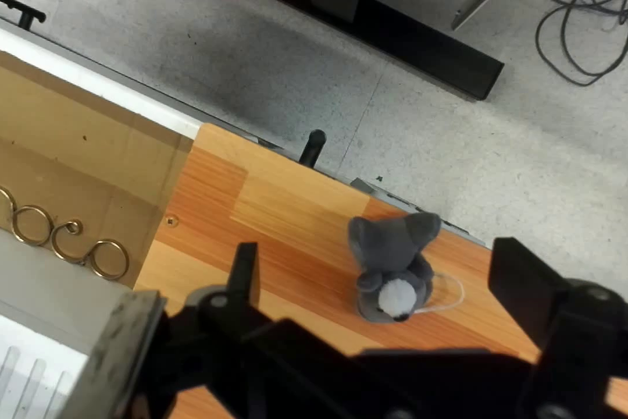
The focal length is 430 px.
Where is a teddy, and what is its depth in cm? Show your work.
Location: (389, 242)
Endpoints: (394, 218), (401, 321)
Size in pixels = √((401 - 394)² + (321 - 218)²) = 103 px
True size ≈ 5.1 cm
Distance from the camera = focal length · true size / size in pixels = 430 · 5.1 / 103 = 21.3 cm
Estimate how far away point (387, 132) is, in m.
0.820
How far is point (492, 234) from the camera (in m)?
0.828
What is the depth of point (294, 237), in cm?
25.0
